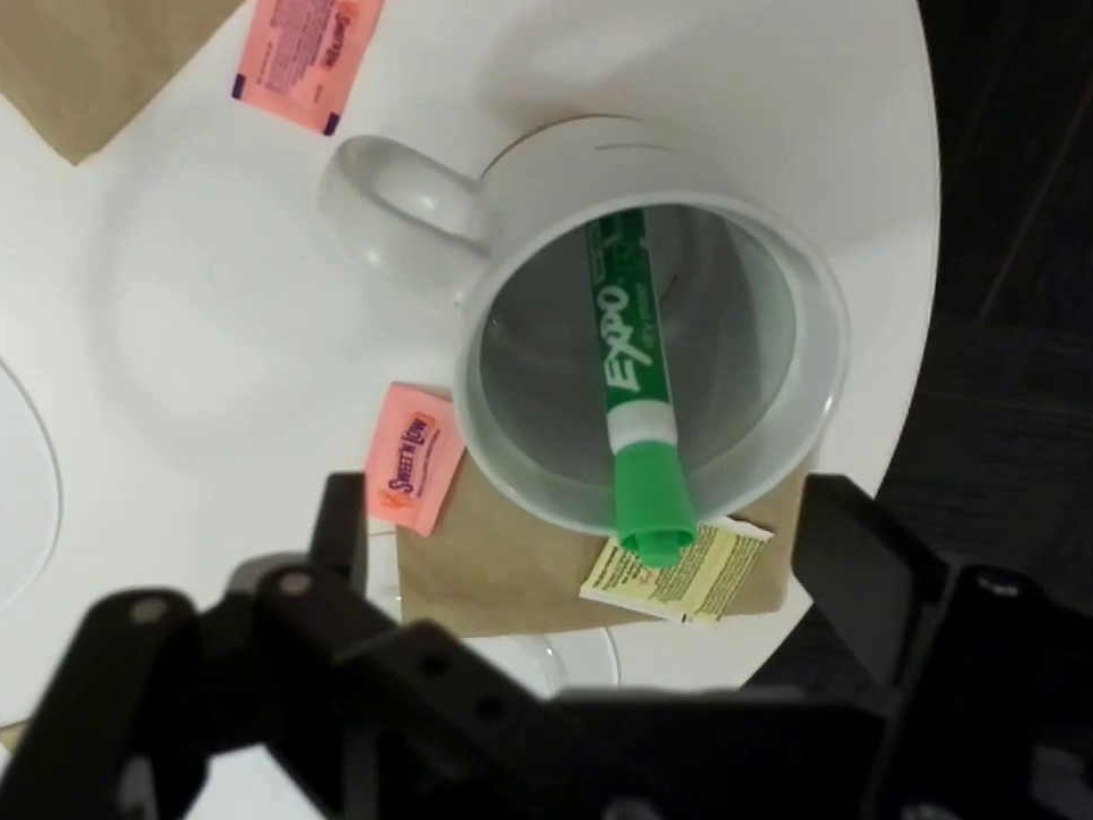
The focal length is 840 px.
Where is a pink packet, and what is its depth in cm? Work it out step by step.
Position in the image: (413, 457)
Endpoints: (373, 444), (454, 474)
Size in the image = √((454 − 373)² + (474 − 444)²) = 86 px
True size ≈ 3.4 cm
Distance from the camera = focal length × true size / size in the image = 840 × 3.4 / 86 = 33.2 cm
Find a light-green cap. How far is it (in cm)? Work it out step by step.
Position in the image: (657, 522)
Endpoints: (656, 442), (656, 566)
Size in the image = 566 − 442 = 124 px
True size ≈ 3.0 cm
Distance from the camera = focal length × true size / size in the image = 840 × 3.0 / 124 = 20.3 cm
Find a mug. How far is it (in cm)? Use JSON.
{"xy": [475, 240], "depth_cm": 19.0}
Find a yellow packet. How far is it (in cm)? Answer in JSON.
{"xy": [687, 590], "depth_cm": 36.1}
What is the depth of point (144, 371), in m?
0.314
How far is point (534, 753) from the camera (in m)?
0.077
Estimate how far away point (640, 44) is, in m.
0.258
